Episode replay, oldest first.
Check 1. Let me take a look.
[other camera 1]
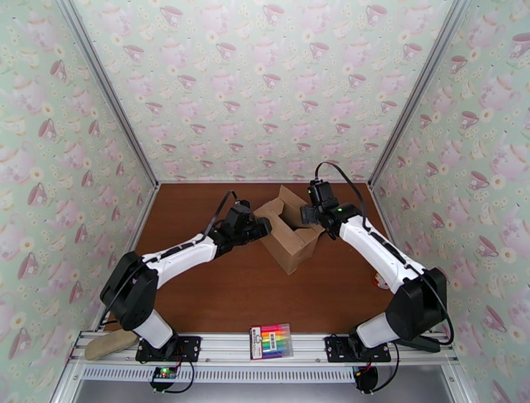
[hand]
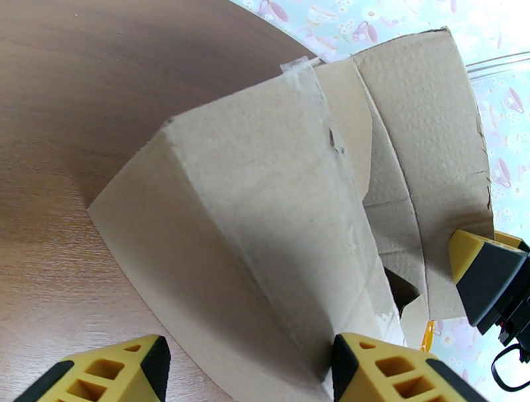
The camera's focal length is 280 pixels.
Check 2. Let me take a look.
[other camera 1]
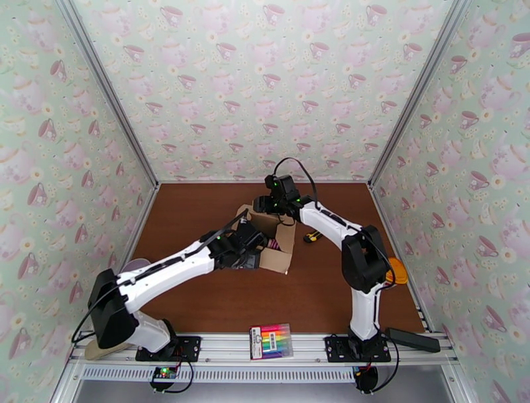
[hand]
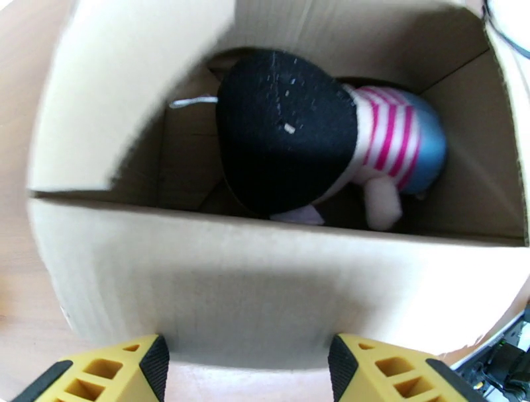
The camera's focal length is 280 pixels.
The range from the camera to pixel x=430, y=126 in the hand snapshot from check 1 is 13.8 centimeters.
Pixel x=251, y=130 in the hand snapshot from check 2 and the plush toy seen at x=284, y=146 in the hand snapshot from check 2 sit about 1.9 centimeters from each other.
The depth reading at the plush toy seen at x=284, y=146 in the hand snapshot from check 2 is 13.7 centimeters.
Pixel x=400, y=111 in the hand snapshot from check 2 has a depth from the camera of 15.2 centimeters.
